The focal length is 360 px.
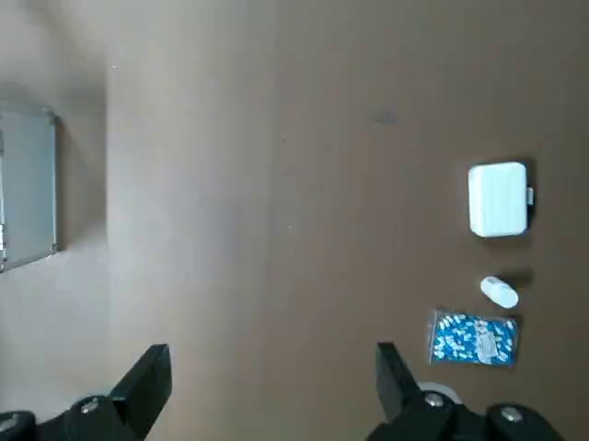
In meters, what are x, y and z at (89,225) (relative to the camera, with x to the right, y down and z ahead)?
(-0.359, 0.006, 0.616)

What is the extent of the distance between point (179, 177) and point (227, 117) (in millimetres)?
128

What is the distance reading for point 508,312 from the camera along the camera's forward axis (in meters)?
0.58

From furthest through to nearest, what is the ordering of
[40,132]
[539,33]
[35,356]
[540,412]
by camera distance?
1. [35,356]
2. [540,412]
3. [40,132]
4. [539,33]

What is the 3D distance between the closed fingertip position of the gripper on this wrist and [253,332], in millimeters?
489

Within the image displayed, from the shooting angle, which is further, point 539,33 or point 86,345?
point 86,345

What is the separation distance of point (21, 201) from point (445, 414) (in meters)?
0.64

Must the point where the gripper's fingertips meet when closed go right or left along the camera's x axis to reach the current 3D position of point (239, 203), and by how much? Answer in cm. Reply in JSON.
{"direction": "left", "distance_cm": 8.4}

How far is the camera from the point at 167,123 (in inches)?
22.71

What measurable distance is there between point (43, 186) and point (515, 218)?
2.426ft

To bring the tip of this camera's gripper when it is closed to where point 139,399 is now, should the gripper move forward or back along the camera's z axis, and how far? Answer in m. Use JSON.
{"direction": "back", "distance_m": 0.044}

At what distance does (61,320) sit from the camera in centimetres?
65.0

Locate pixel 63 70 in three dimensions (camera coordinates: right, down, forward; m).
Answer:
(-0.381, -0.249, 0.578)

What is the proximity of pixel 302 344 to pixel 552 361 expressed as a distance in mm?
415

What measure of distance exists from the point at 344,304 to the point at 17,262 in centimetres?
51.7

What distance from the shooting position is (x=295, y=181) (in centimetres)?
57.4

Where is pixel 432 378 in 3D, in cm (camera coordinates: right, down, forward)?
(23.3, 26.9, 60.6)

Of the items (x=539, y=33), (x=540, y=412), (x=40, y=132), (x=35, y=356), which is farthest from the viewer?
(x=35, y=356)

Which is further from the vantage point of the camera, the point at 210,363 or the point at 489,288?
the point at 210,363

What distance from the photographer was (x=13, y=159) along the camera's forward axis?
51.4 cm

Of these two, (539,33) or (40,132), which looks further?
(40,132)

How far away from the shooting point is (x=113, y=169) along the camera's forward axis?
1.958ft

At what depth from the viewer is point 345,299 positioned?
0.60 m

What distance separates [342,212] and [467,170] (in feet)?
0.66

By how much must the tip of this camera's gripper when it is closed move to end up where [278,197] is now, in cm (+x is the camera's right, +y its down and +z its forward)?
(-2.0, -9.5, 42.5)

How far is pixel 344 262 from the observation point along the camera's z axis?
0.59 metres

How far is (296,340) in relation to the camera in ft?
2.02
